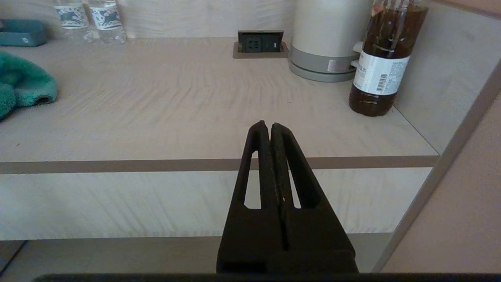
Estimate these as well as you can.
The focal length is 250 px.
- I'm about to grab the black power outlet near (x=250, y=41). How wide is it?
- 2.0 inches.
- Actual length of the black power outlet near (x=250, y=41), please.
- 4.0 inches.
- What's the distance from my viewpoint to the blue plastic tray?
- 26.0 inches.
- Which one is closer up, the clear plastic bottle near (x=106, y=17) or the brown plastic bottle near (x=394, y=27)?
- The brown plastic bottle.
